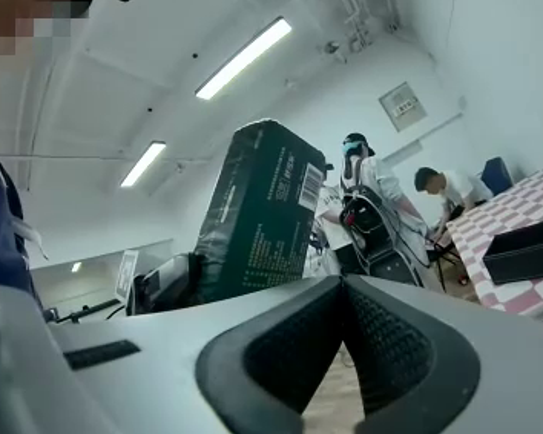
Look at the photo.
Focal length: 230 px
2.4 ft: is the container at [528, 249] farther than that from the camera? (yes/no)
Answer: no
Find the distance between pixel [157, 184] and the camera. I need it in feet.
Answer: 16.3
